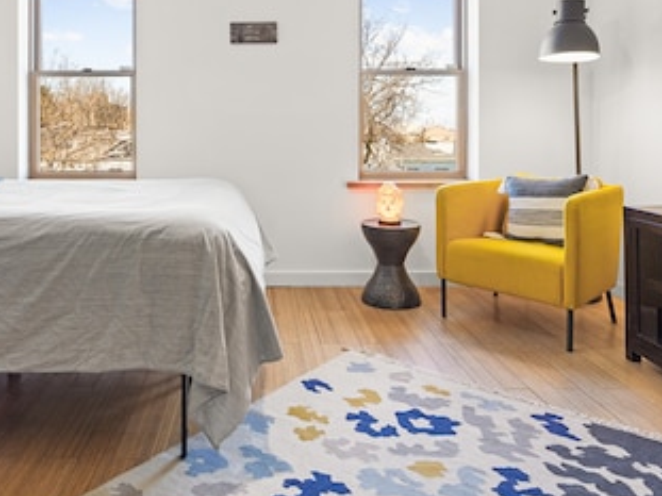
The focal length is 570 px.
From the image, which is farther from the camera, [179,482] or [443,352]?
[443,352]

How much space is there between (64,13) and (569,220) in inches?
144

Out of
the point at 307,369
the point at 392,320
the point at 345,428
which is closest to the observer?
the point at 345,428

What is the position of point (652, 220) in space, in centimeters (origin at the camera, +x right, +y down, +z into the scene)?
(140, -15, 283)

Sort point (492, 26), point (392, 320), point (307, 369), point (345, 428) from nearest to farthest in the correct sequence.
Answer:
point (345, 428) → point (307, 369) → point (392, 320) → point (492, 26)

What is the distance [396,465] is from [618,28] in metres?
3.48

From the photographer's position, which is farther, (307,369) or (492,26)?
(492,26)

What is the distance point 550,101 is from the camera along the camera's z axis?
4379mm

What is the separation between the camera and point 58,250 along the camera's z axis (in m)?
1.69

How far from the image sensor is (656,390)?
8.92 feet

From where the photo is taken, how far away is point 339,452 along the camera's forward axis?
2.01m

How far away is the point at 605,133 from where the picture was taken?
168 inches

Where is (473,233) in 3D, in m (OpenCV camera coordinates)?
(0.84, -0.11, 3.71)

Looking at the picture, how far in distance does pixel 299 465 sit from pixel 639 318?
1.90m

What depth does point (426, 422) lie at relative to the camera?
226 cm

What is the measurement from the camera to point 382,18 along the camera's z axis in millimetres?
4290

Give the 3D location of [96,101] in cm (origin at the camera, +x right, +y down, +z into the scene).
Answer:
(-178, -111, 404)

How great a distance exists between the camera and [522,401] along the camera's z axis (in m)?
2.50

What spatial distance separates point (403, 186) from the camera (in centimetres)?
436

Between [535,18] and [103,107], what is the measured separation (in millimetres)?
3257

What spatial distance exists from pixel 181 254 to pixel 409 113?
3.08 meters

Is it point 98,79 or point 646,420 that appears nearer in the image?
point 646,420

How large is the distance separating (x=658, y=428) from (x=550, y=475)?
0.65 meters
